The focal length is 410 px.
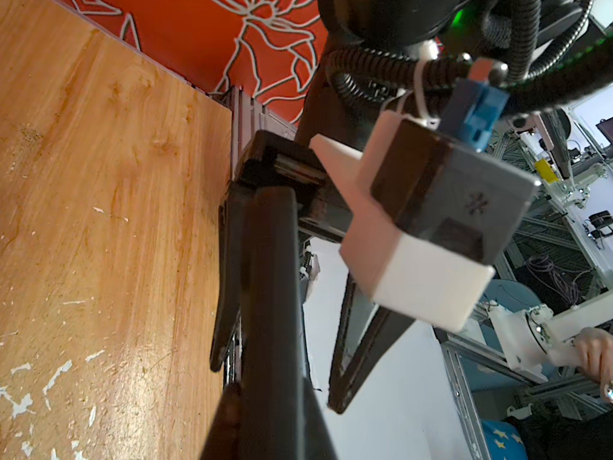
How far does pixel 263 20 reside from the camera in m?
0.672

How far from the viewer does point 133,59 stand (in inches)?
23.24

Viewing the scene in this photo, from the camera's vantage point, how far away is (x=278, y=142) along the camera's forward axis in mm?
203

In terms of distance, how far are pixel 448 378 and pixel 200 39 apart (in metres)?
0.758

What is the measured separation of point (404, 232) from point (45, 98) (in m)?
0.498

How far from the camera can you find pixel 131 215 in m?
0.473

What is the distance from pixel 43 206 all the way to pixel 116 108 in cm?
18.4

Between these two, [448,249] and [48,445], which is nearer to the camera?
[448,249]

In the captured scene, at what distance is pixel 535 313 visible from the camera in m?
1.089

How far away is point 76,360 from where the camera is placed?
0.370m

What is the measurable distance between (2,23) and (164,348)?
1.391 feet

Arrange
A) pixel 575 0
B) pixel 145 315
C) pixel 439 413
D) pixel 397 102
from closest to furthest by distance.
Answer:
pixel 397 102 → pixel 575 0 → pixel 145 315 → pixel 439 413

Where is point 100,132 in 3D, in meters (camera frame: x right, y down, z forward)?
(-0.267, -0.119, 0.489)

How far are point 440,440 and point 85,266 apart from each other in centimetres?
62.1

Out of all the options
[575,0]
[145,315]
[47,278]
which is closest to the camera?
[575,0]

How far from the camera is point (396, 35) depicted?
182 millimetres

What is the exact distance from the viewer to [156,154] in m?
0.545

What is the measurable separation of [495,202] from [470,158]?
14 mm

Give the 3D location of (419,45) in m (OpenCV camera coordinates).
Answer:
(0.053, -0.083, 0.193)

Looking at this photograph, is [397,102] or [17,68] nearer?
[397,102]

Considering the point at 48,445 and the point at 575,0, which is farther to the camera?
the point at 48,445

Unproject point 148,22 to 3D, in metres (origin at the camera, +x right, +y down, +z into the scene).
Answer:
(-0.275, -0.338, 0.644)

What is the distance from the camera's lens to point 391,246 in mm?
121
